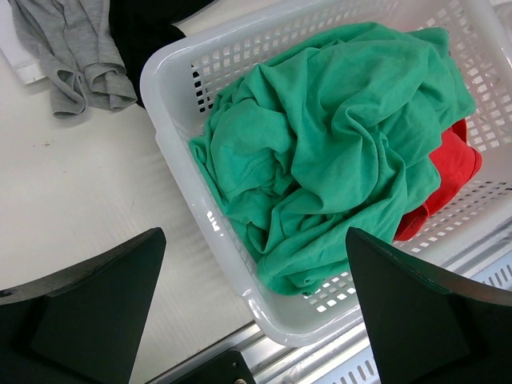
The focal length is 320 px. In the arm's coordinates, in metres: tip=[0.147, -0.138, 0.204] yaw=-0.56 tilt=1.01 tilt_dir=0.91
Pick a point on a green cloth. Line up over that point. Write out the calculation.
Green cloth: pixel (317, 143)
Spot straight below the gripper: (234, 233)
Gap right in the image ≈ 0.064 m
Gap up in the image ≈ 0.072 m
Image right, in the arm's axes = (cos(yaw), sin(yaw)) = (cos(-0.56), sin(-0.56)) = (0.847, -0.531)
Image up, in the arm's axes = (-sin(yaw), cos(yaw)) = (0.531, 0.847)
Move = gap right × image right + gap up × image up = 0.064 × (0.847, -0.531) + 0.072 × (0.531, 0.847) = (0.092, 0.027) m
Target = tip + move = (0.147, -0.138) + (0.092, 0.027) = (0.239, -0.111) m
Distance to move = √(0.092² + 0.027²) = 0.096 m
Already lined up (within 0.02 m)? 0.096 ≥ 0.02, so no
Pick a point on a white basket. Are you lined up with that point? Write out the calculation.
White basket: pixel (184, 76)
Spot straight below the gripper: (234, 233)
Gap right in the image ≈ -0.045 m
Gap up in the image ≈ 0.136 m
Image right, in the arm's axes = (cos(yaw), sin(yaw)) = (cos(-0.56), sin(-0.56)) = (0.847, -0.531)
Image up, in the arm's axes = (-sin(yaw), cos(yaw)) = (0.531, 0.847)
Move = gap right × image right + gap up × image up = -0.045 × (0.847, -0.531) + 0.136 × (0.531, 0.847) = (0.034, 0.139) m
Target = tip + move = (0.147, -0.138) + (0.034, 0.139) = (0.181, 0.001) m
Distance to move = √(0.034² + 0.139²) = 0.143 m
Lined up (within 0.02 m)? 0.143 ≥ 0.02, so no
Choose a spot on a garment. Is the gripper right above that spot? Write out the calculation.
Garment: pixel (458, 162)
Spot straight below the gripper: (234, 233)
Gap right in the image ≈ 0.215 m
Gap up in the image ≈ 0.068 m
Image right, in the arm's axes = (cos(yaw), sin(yaw)) = (cos(-0.56), sin(-0.56)) = (0.847, -0.531)
Image up, in the arm's axes = (-sin(yaw), cos(yaw)) = (0.531, 0.847)
Move = gap right × image right + gap up × image up = 0.215 × (0.847, -0.531) + 0.068 × (0.531, 0.847) = (0.218, -0.057) m
Target = tip + move = (0.147, -0.138) + (0.218, -0.057) = (0.365, -0.195) m
Distance to move = √(0.218² + (-0.057)²) = 0.225 m
Lined up (within 0.02 m)? 0.225 ≥ 0.02, so no
